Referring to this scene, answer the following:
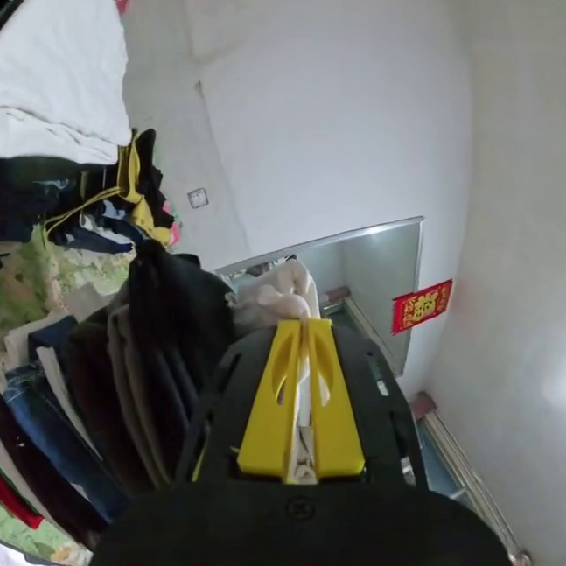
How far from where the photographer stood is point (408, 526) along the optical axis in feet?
0.103

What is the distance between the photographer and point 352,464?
53 mm

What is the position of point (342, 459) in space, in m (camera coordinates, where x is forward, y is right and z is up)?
(0.055, 0.015, -0.048)

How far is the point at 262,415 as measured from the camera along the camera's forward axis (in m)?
0.070

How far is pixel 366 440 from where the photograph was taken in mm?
59

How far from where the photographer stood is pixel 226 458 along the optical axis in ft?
0.187

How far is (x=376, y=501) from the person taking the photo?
0.038 metres

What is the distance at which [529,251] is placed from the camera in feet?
3.841

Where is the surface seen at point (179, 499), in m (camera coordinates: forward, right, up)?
(0.042, -0.027, -0.050)

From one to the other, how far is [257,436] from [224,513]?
26mm

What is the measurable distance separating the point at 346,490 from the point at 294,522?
1.4 cm

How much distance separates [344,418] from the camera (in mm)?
67

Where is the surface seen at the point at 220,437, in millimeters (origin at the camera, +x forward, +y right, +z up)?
(63, -20, -45)

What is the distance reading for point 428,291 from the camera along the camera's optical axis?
2008mm
